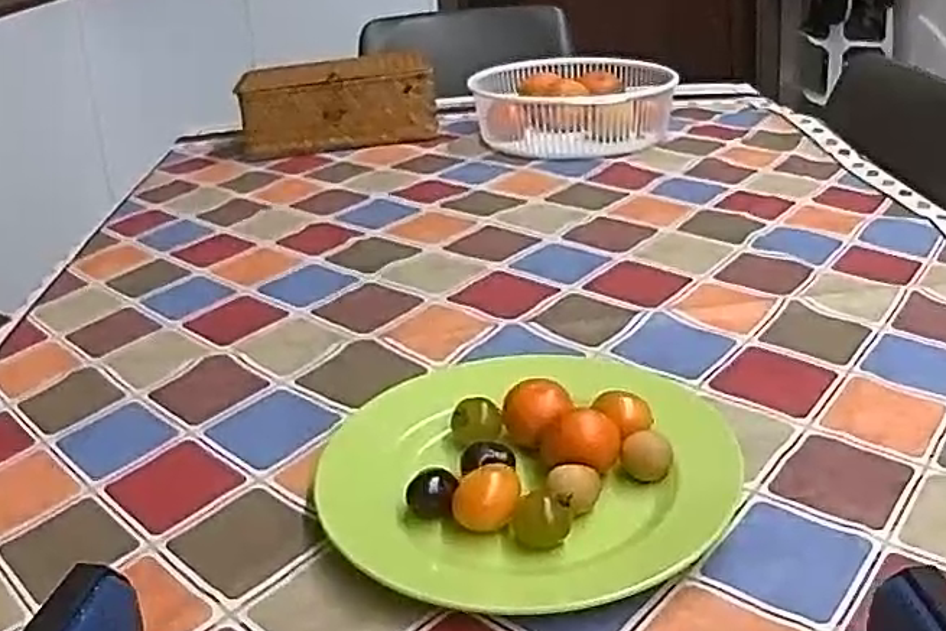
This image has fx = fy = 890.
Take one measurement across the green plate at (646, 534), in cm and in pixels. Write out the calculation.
True size ~ 21.9 cm
Edge pixels: (314, 485), (743, 485)
Size in the image = 743 - 314 = 429 px
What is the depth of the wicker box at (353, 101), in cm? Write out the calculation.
True size ~ 24.8 cm
Edge pixels: (242, 114), (433, 93)
Size in the image = sqrt((433 - 242)**2 + (114 - 93)**2) = 192 px
Distance from the camera = focal length * true size / size in the image = 890 * 24.8 / 192 = 115.0 cm
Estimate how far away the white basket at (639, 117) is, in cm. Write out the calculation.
True size ~ 23.4 cm
Edge pixels: (477, 108), (672, 108)
Size in the image = 672 - 477 = 195 px
Distance from the camera = focal length * true size / size in the image = 890 * 23.4 / 195 = 106.8 cm
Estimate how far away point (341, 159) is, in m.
1.073
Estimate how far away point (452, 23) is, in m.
1.469
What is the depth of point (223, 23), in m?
2.002
